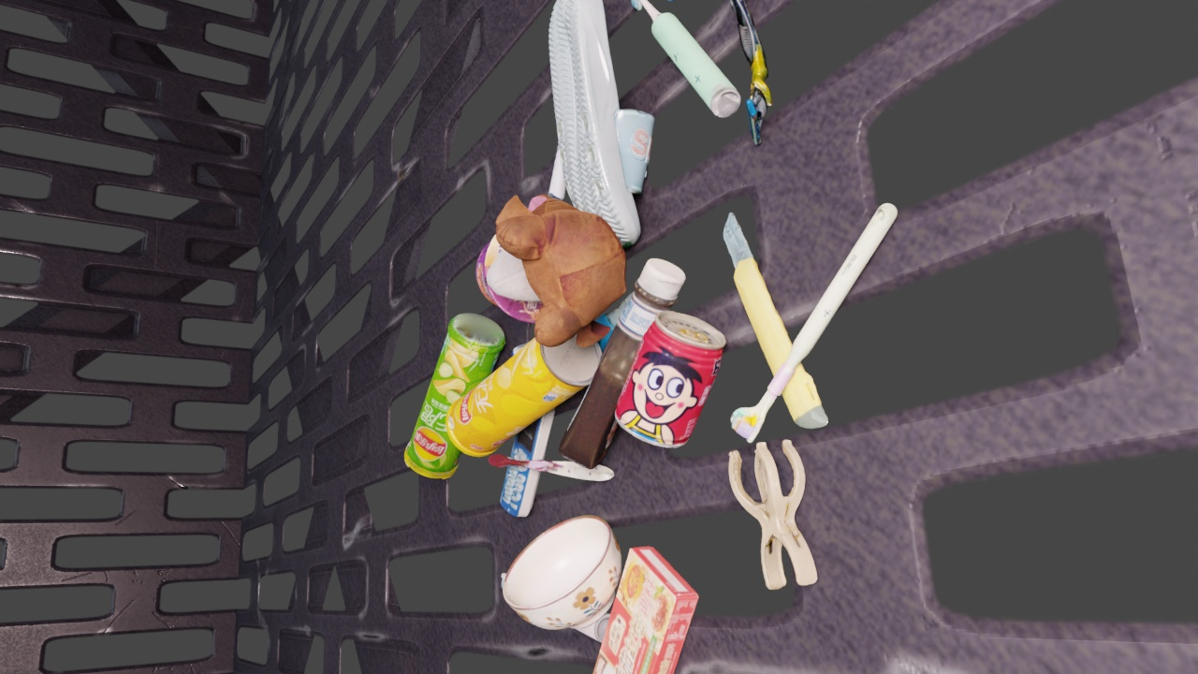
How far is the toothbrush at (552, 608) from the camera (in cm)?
86.6
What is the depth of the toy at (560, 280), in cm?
76.6
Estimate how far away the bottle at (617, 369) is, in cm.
75.5
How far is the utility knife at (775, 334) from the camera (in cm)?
63.9
